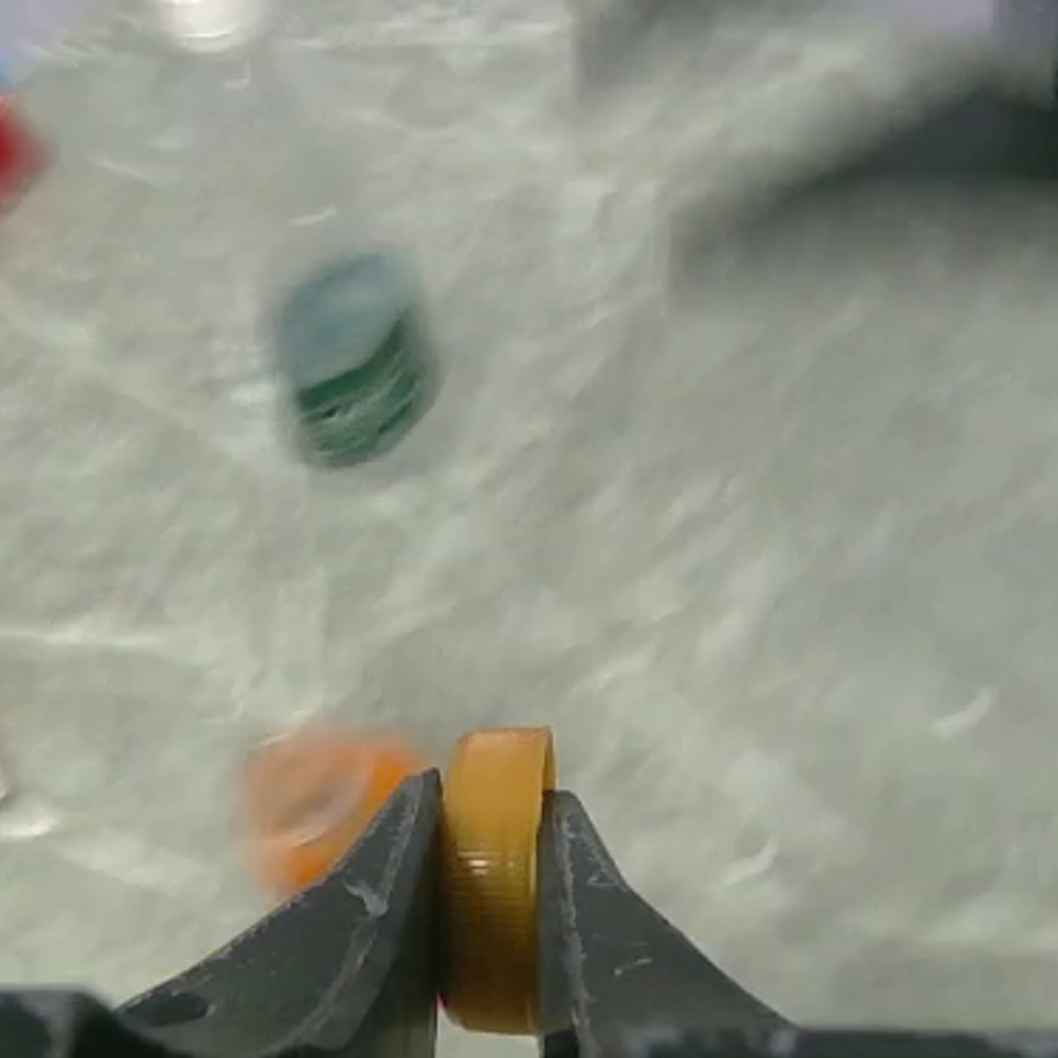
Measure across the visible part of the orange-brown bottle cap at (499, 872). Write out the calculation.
Real size ≈ 3.9 cm
Endpoints: (499, 732), (499, 1031)
Apparent size = 1031 - 732 = 299 px
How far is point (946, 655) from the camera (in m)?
0.452
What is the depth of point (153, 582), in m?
0.502
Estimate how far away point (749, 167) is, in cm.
57.3
